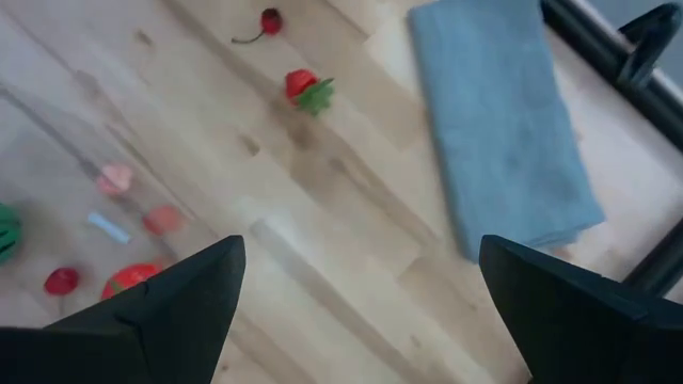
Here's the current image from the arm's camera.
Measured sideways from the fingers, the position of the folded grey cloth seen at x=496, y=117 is 13.1 cm right.
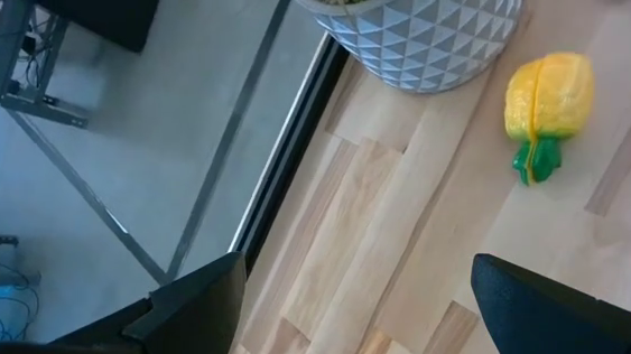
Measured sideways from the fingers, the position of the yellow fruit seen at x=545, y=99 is 12.0 cm right.
